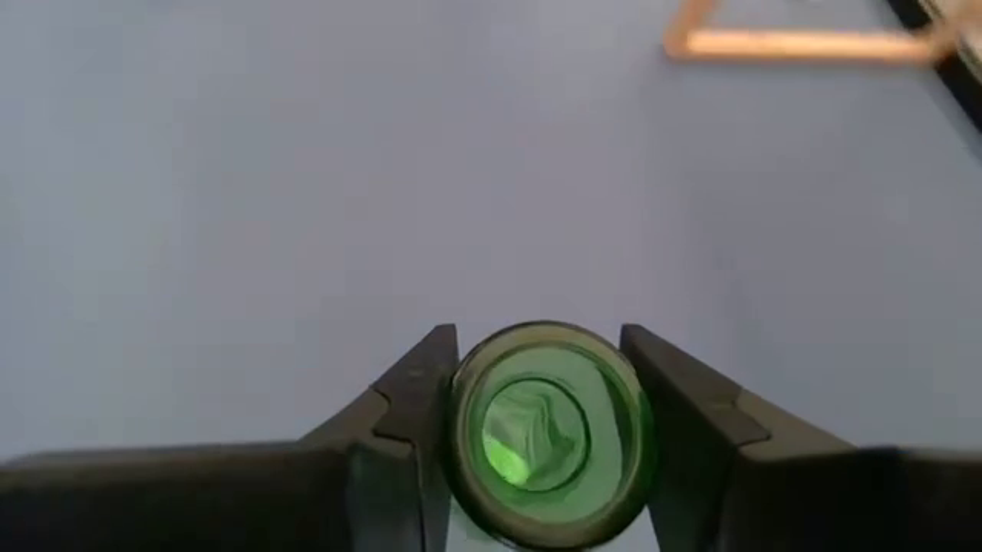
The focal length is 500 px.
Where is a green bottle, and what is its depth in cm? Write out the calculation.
Location: (550, 466)
Opposite edges: (448, 435), (652, 435)
Apparent size = 652 - 448 = 204 px
Physical size ≈ 3.4 cm
Distance from the camera = focal length * physical size / apparent size = 500 * 3.4 / 204 = 8.3 cm
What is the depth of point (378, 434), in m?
0.063
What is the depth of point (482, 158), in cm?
31.1
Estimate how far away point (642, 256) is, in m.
0.298
